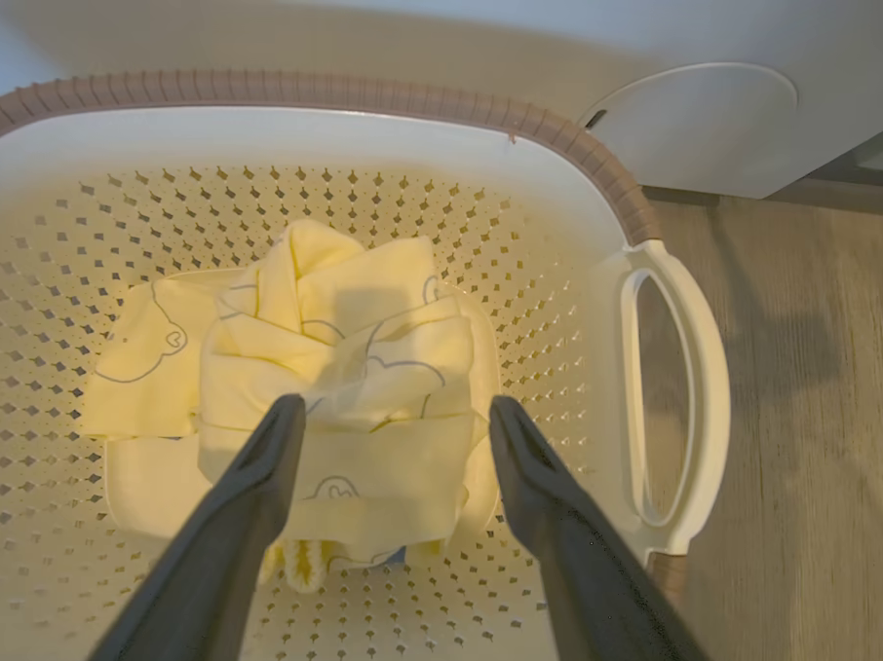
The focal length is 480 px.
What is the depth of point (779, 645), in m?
0.333
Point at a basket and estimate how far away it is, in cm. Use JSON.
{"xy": [111, 181], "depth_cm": 21.8}
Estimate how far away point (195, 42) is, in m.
0.218
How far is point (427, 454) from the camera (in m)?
0.214
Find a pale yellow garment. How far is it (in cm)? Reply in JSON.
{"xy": [341, 329], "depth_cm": 21.4}
